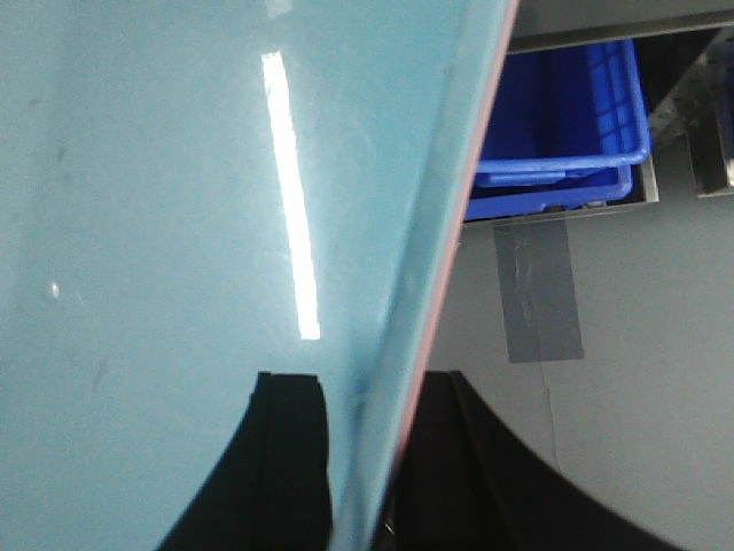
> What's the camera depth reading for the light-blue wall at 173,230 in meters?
approximately 0.187 m
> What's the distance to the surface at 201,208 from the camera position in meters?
approximately 0.188 m
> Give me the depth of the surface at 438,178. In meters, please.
approximately 0.170 m
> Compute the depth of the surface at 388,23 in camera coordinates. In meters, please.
approximately 0.186 m
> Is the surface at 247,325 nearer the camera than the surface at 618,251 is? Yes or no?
yes
